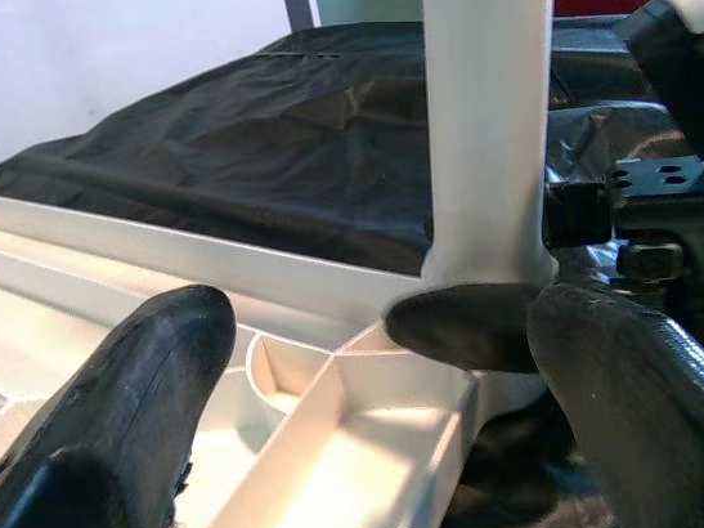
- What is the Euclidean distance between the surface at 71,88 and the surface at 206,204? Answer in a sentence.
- The real-world distance between the surface at 71,88 and the surface at 206,204 is approximately 37.3cm.
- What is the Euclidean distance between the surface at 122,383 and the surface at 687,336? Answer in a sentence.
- The real-world distance between the surface at 122,383 and the surface at 687,336 is approximately 7.6cm.
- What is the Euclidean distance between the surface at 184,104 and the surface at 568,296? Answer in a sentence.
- The real-world distance between the surface at 184,104 and the surface at 568,296 is approximately 56.3cm.
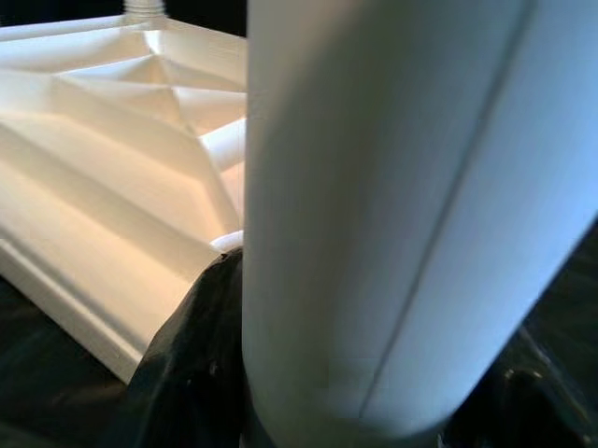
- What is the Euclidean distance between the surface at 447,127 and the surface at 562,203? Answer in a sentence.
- The real-world distance between the surface at 447,127 and the surface at 562,203 is approximately 2.2cm.
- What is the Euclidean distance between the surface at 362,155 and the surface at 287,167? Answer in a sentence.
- The real-world distance between the surface at 362,155 and the surface at 287,167 is approximately 1.1cm.
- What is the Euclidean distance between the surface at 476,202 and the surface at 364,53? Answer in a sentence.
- The real-world distance between the surface at 476,202 and the surface at 364,53 is approximately 2.4cm.
